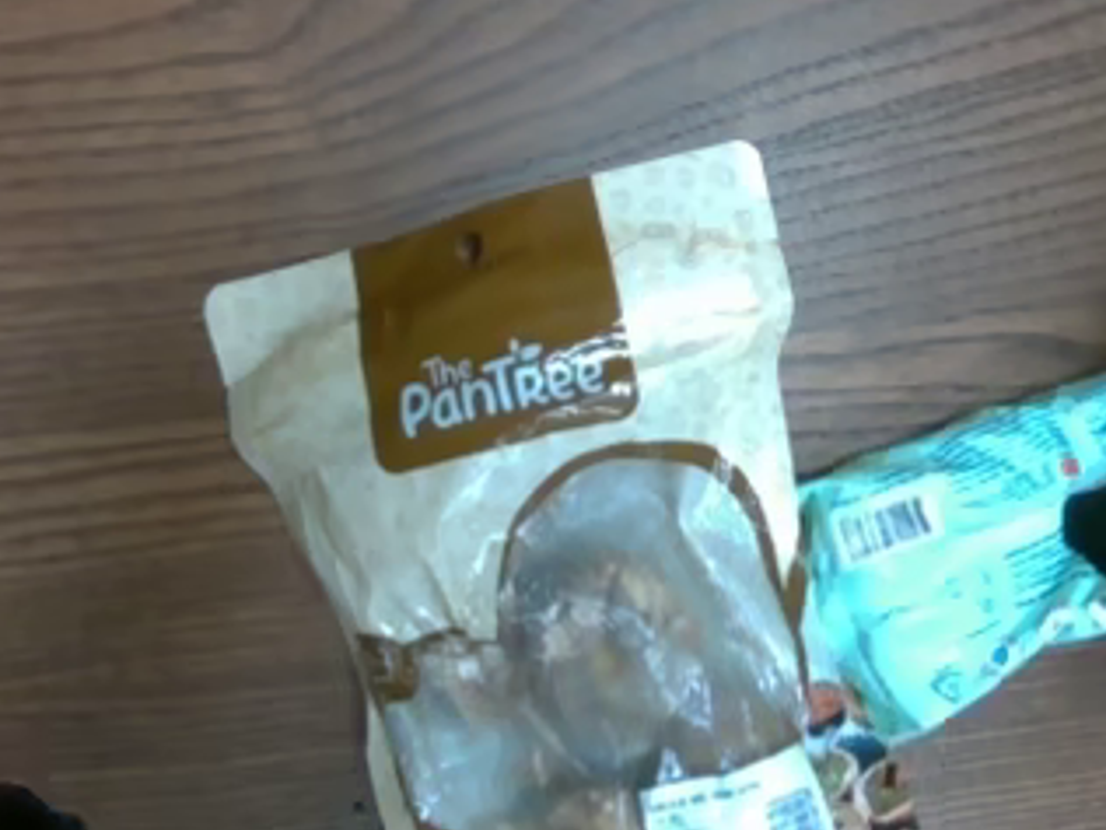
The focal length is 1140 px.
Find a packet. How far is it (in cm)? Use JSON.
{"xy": [978, 537], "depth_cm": 31.9}
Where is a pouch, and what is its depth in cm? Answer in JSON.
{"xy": [579, 593], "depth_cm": 30.0}
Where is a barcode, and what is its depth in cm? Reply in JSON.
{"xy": [887, 527], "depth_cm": 31.9}
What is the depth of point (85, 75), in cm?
30.7
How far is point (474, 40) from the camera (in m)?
0.317
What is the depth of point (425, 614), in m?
0.297
